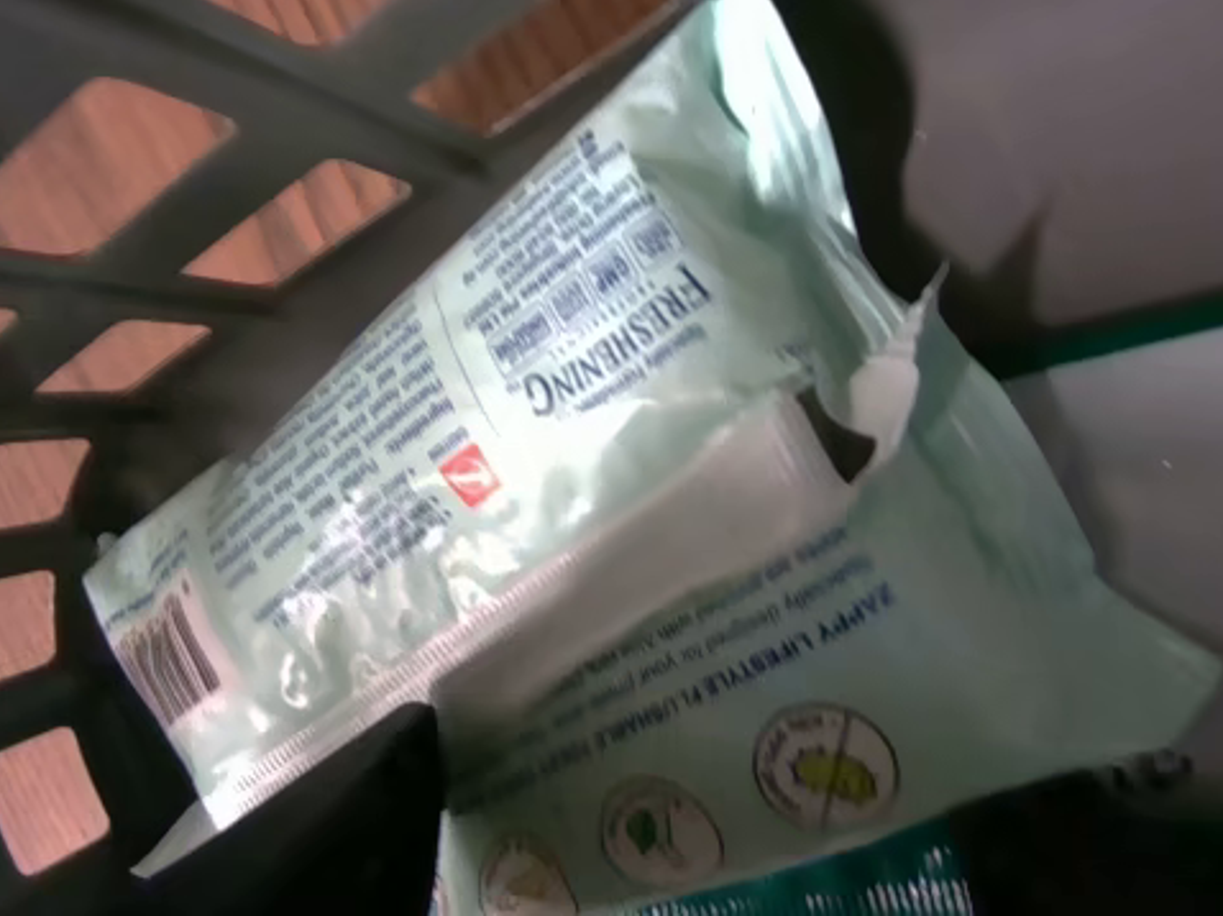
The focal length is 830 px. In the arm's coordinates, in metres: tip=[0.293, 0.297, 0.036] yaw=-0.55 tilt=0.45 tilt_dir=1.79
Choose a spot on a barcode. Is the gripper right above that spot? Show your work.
Barcode: at (167, 669)
Where the gripper would land: (681, 750)
Gap right in the image ≈ -0.061 m
Gap up in the image ≈ 0.007 m
Image right, in the arm's axes = (cos(yaw), sin(yaw)) = (cos(-0.55), sin(-0.55)) = (0.853, -0.523)
Image up, in the arm's axes = (-sin(yaw), cos(yaw)) = (0.523, 0.853)
Move = gap right × image right + gap up × image up = -0.061 × (0.853, -0.523) + 0.007 × (0.523, 0.853) = (-0.048, 0.038) m
New position = tip + move = (0.293, 0.297) + (-0.048, 0.038) = (0.245, 0.335) m
Distance to move = √((-0.048)² + 0.038²) = 0.061 m
Lined up (within 0.02 m)? 0.061 ≥ 0.02, so no
